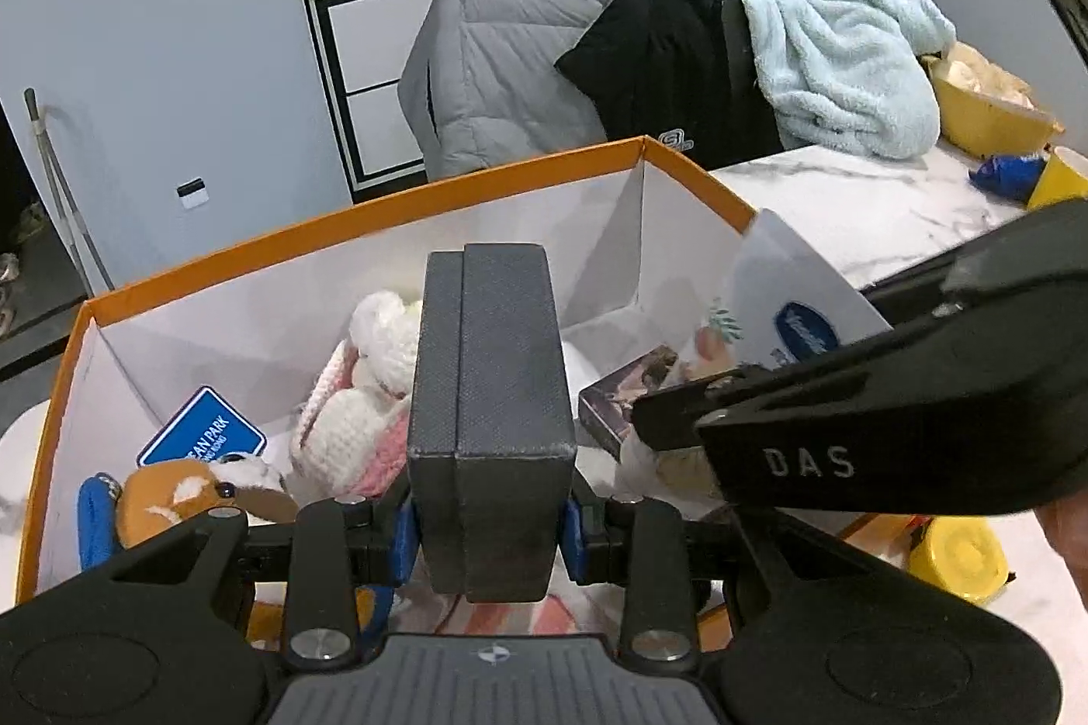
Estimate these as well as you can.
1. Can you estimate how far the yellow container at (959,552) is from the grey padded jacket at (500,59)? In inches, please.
It comes to 29.7 in.
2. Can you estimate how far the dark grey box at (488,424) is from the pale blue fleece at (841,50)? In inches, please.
It comes to 24.7 in.
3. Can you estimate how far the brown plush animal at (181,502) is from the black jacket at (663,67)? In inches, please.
It comes to 28.8 in.
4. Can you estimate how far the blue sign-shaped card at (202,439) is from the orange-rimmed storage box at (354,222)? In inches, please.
It comes to 4.6 in.
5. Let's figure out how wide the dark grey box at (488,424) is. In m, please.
Approximately 0.031 m.
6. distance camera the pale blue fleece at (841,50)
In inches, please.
The depth is 19.2 in.
